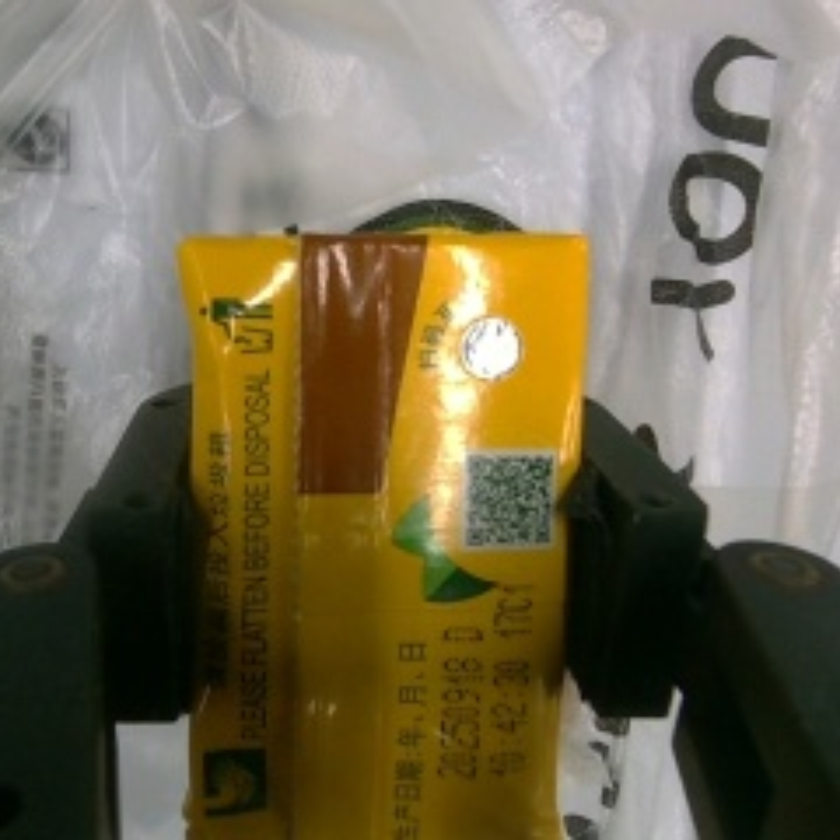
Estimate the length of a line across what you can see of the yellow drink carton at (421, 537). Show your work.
Actual size: about 3.7 cm
Endpoints: (208, 537), (565, 537)
Size in the image = 565 - 208 = 357 px
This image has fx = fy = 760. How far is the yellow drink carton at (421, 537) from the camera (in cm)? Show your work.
Depth = focal length * actual size / size in the image = 760 * 3.7 / 357 = 7.9 cm
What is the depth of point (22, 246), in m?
0.179
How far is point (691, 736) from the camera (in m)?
0.071
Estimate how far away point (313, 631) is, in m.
0.079
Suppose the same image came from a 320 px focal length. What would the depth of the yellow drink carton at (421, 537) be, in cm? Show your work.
Depth = focal length * actual size / size in the image = 320 * 3.7 / 357 = 3.3 cm
